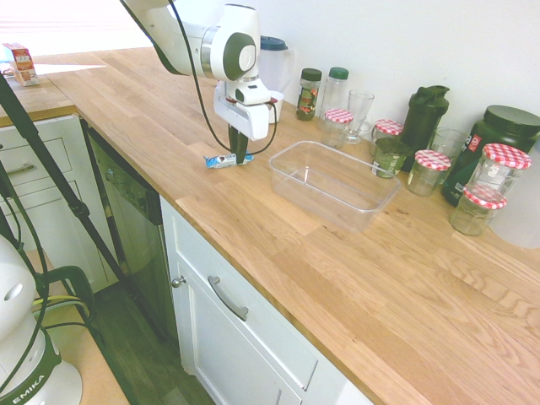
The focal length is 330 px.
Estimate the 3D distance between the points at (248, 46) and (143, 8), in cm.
20.1
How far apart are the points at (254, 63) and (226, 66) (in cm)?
8.6
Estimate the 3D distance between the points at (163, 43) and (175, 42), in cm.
2.4
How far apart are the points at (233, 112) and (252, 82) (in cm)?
9.0
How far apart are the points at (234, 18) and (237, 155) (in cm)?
31.1
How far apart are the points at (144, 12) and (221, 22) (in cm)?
16.2
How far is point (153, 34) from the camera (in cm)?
56.1
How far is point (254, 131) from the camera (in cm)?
71.3
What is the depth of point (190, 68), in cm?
62.5
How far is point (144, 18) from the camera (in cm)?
51.9
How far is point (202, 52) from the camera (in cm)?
59.4
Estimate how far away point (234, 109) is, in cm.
76.7
